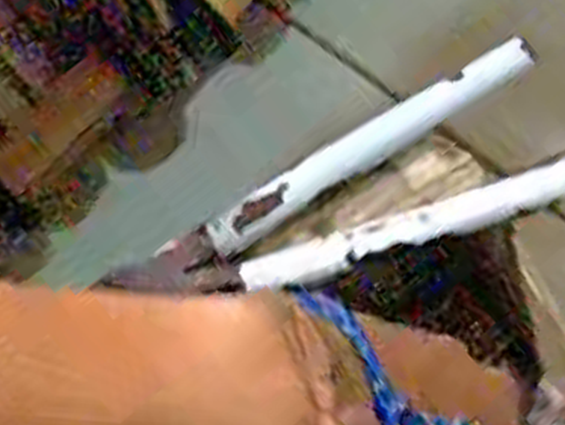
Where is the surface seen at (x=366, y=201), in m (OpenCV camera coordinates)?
(0.034, -0.004, 0.419)

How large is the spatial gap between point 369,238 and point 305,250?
0.025 metres

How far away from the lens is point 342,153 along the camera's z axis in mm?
417

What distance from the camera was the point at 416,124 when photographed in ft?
1.365

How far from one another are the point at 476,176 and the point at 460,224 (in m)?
0.027

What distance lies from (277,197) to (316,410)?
150 millimetres

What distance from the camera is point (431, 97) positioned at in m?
0.420

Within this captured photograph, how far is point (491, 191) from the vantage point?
1.326 feet

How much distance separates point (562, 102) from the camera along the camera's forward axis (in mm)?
604

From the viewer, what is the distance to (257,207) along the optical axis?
41.4 cm

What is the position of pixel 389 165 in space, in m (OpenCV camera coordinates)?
(0.044, -0.019, 0.425)

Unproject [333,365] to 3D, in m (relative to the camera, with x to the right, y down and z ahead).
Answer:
(0.014, 0.041, 0.286)

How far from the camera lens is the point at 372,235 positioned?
1.335 feet

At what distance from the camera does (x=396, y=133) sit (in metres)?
0.417

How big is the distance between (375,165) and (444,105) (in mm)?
37

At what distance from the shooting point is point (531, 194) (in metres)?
0.399
